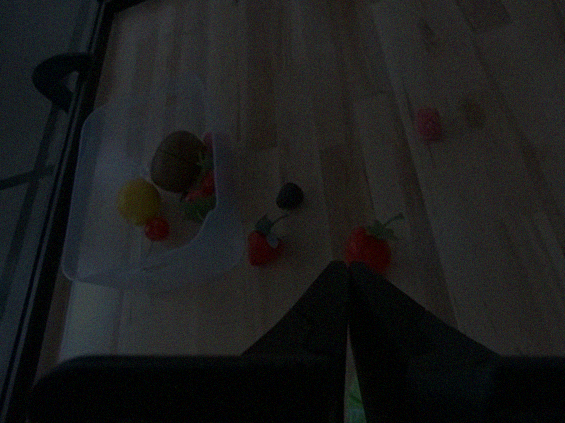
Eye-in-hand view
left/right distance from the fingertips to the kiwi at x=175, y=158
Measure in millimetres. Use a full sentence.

The lateral offset of the kiwi at x=175, y=158 from the gripper fingertips is 158 mm to the left.

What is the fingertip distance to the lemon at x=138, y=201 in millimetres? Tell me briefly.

Distance from the fingertips to the lemon at x=138, y=201: 330 mm.

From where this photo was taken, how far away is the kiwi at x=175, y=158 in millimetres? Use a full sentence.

Measured from the camera, the kiwi at x=175, y=158 is 391 mm away.

